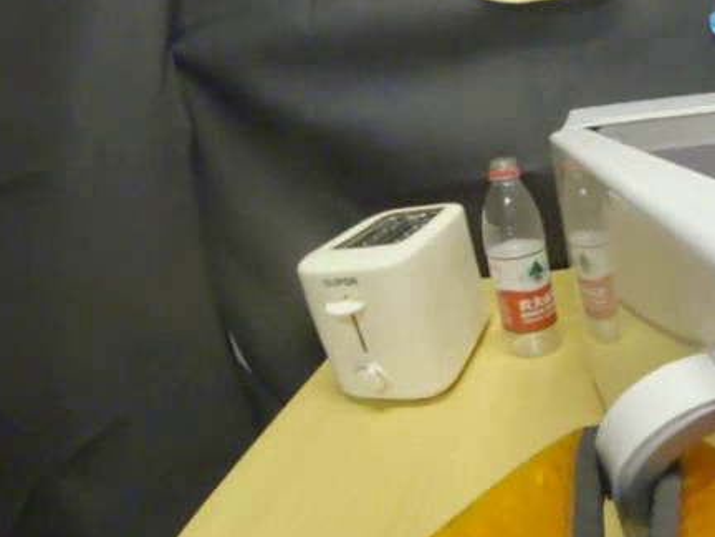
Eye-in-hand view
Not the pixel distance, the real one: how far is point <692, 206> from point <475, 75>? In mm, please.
~693mm

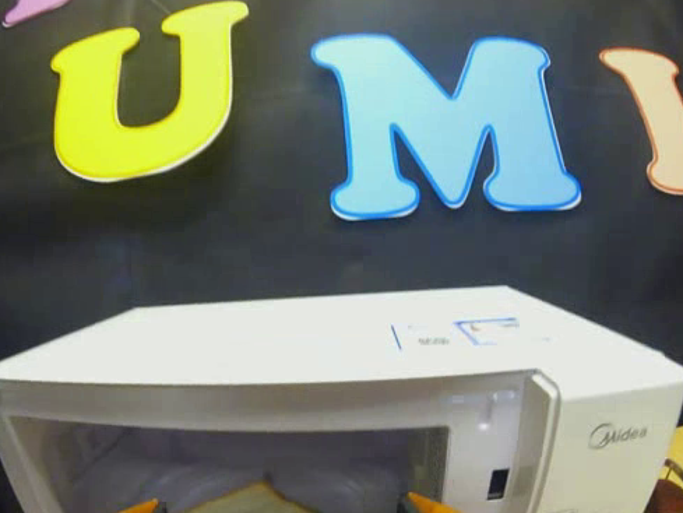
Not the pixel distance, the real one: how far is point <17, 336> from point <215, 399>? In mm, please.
~599mm

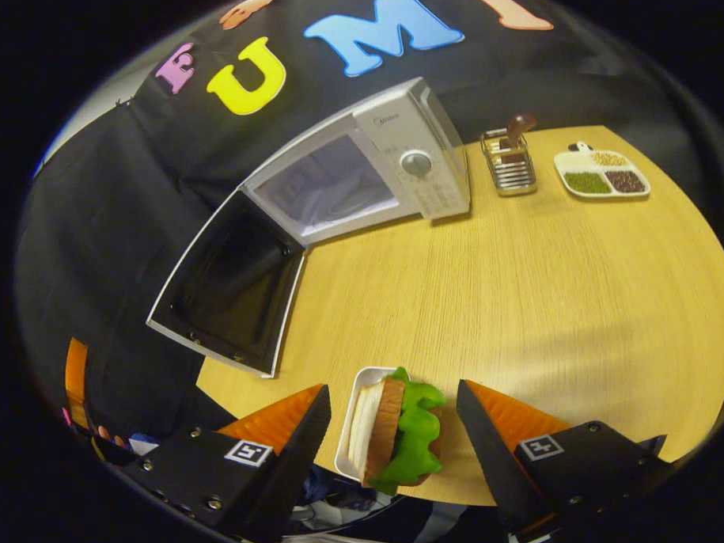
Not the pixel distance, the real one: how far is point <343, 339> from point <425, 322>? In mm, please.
~125mm

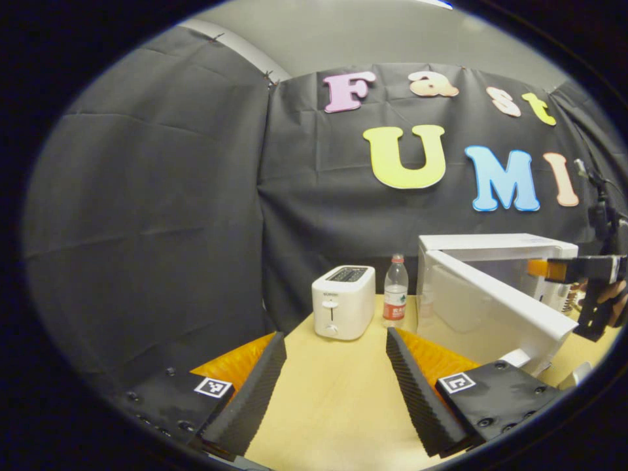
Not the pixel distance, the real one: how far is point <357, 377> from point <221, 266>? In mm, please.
~614mm

